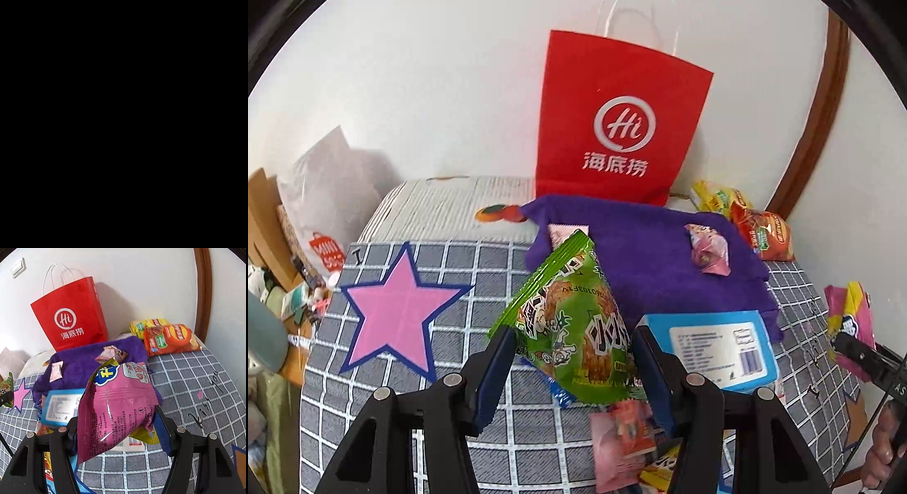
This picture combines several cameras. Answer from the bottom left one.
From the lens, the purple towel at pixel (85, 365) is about 37.4 cm away.
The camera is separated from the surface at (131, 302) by 42.7 cm.
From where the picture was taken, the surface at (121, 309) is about 44.4 cm away.
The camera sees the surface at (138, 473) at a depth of 14.6 cm.
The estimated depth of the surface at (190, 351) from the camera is 34.0 cm.
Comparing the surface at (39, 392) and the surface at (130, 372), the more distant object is the surface at (39, 392).
